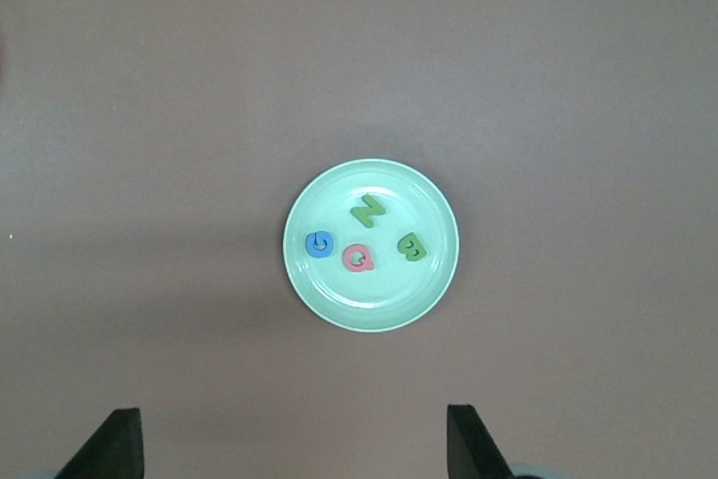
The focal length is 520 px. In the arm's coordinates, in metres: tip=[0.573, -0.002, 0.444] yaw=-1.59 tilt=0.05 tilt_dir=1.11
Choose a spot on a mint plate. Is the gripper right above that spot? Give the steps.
Mint plate: at (339, 298)
Going straight down, the gripper lands at: (332, 242)
Offset right in the image ≈ 0.007 m
Offset up in the image ≈ -0.065 m
Image right, in the arm's axes = (cos(yaw), sin(yaw)) = (cos(-1.59), sin(-1.59)) = (-0.019, -1.000)
Image up, in the arm's axes = (-sin(yaw), cos(yaw)) = (1.000, -0.019)
Move = offset right * image right + offset up * image up = 0.007 * (-0.019, -1.000) + (-0.065) * (1.000, -0.019) = (-0.065, -0.006) m
New position = tip + move = (0.573, -0.002) + (-0.065, -0.006) = (0.508, -0.008) m
Length of the move = sqrt((-0.065)^2 + (-0.006)^2) = 0.065 m
Lined up (within 0.02 m)? 0.065 >= 0.02, so no
